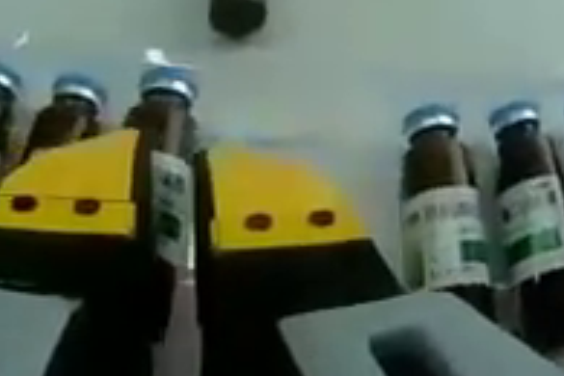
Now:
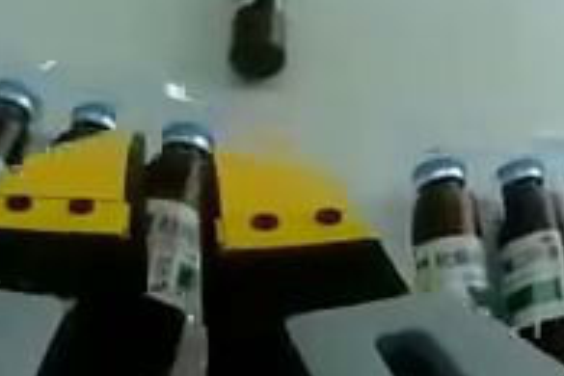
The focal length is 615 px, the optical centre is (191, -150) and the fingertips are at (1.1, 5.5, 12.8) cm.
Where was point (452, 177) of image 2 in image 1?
[443, 126]
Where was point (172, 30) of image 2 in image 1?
out of view
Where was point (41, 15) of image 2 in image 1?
out of view
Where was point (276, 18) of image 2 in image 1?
out of view
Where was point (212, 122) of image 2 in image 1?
[193, 78]
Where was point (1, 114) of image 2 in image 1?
out of view
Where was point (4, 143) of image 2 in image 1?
out of view
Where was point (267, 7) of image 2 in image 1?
out of view
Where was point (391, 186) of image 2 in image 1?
[380, 134]
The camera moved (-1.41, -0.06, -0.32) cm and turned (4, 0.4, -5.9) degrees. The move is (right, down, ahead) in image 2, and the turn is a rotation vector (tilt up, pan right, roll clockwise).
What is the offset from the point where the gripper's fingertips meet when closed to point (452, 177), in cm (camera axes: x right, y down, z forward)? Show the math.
Match in image 1: (443, 126)
Lens distortion: too large to triangulate
Depth by eye ≈ 13.6 cm
Right of the camera ≈ 6.9 cm
Down from the camera ≈ 8.7 cm
From the fingertips = (right, down, depth) - fingertips = (6.9, 8.7, 13.6) - (1.1, 5.5, 12.8) = (5.8, 3.2, 0.8) cm
If I closed now, would that point be between the fingertips? no
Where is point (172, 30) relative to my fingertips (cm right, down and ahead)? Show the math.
Match in image 1: out of view, so can't triangulate
Depth by eye ≈ 20.5 cm
Right of the camera ≈ -0.7 cm
Down from the camera ≈ 6.2 cm
From the fingertips = (right, down, depth) - fingertips = (-0.7, 6.2, 20.5) - (1.1, 5.5, 12.8) = (-1.8, 0.7, 7.7) cm
If I closed now, would that point be between the fingertips? no
